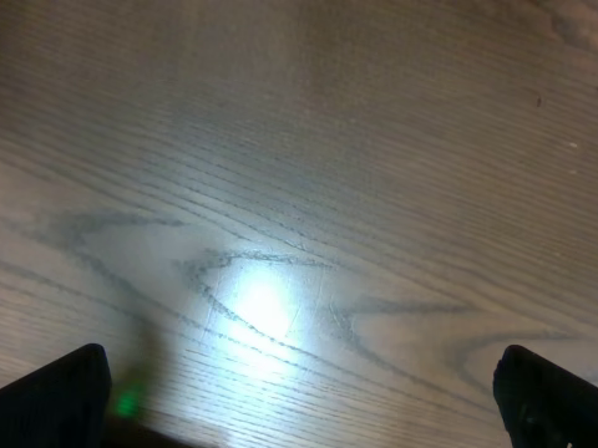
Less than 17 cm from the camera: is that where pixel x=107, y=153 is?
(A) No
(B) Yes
(A) No
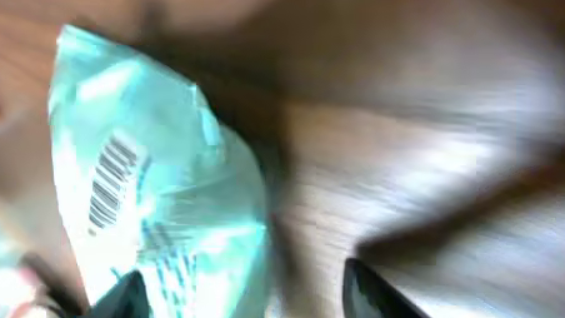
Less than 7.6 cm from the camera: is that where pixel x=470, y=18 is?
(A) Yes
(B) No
(A) Yes
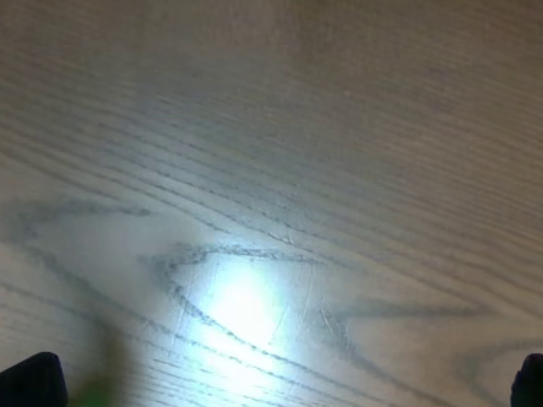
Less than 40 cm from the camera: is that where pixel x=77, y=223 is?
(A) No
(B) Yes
(B) Yes
